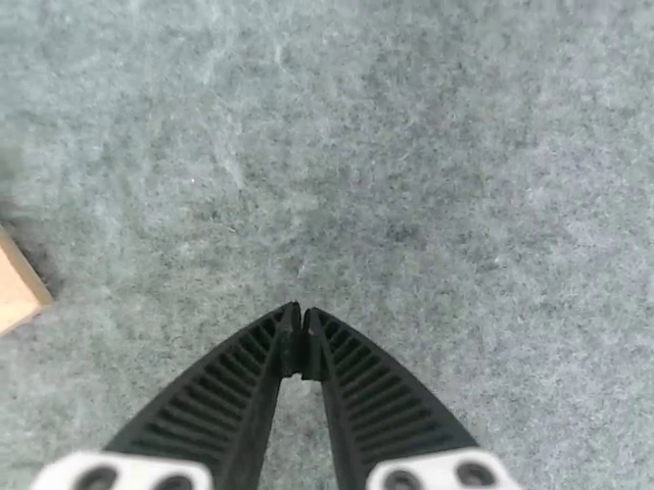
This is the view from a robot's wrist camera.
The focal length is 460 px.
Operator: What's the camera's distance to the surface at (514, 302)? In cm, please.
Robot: It's about 17.1 centimeters away.
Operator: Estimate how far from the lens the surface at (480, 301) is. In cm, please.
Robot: The surface at (480, 301) sits about 17.0 centimeters away.
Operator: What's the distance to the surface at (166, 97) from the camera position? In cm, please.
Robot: It's 15.7 centimeters away.
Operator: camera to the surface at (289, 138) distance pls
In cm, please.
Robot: Depth: 16.2 centimeters.
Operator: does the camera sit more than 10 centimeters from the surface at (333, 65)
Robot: Yes
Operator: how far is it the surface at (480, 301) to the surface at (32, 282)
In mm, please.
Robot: The distance is about 152 millimeters.
